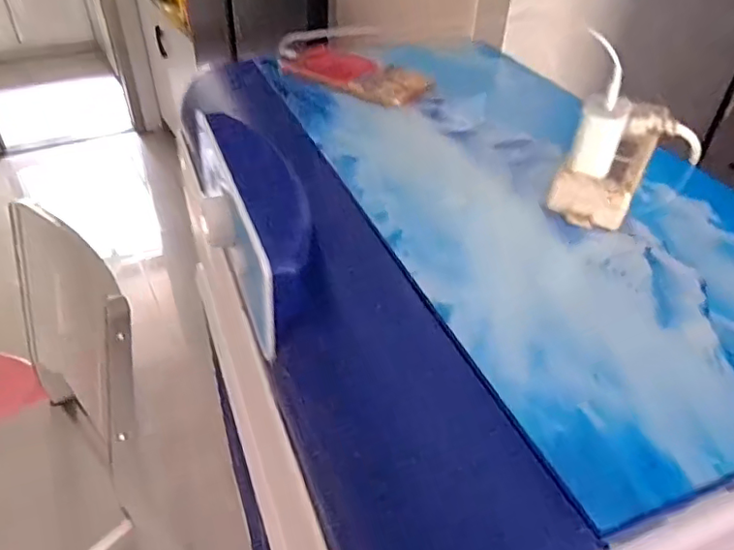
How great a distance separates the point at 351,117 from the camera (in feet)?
1.715

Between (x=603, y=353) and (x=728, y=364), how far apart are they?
0.218 feet

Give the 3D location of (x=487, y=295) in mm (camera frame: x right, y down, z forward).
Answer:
(74, 13, 337)

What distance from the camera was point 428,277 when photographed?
1.135 ft

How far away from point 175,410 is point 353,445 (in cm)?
164.2

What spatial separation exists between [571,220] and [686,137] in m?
0.144

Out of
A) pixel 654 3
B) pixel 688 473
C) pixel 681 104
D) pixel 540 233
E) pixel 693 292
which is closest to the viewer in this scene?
pixel 688 473

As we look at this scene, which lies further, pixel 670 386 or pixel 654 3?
pixel 654 3

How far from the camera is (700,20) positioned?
155.7 centimetres

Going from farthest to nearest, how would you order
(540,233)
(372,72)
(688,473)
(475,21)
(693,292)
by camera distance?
(475,21), (372,72), (540,233), (693,292), (688,473)

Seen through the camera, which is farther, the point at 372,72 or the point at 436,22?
the point at 436,22

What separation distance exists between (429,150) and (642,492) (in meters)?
0.320

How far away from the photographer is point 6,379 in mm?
1590

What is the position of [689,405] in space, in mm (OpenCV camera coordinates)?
(160, 65, 275)

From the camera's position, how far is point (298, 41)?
26.11 inches

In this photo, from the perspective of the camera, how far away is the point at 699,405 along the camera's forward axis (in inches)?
10.87

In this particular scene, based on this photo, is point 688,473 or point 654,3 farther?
point 654,3

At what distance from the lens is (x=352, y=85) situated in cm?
56.5

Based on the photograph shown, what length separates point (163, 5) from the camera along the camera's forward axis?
8.090ft

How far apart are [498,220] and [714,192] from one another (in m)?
0.186

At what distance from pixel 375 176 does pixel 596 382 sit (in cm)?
23.4

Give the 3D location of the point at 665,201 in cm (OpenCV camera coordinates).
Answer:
(22.9, -5.6, 42.4)

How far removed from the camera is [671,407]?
0.274 meters
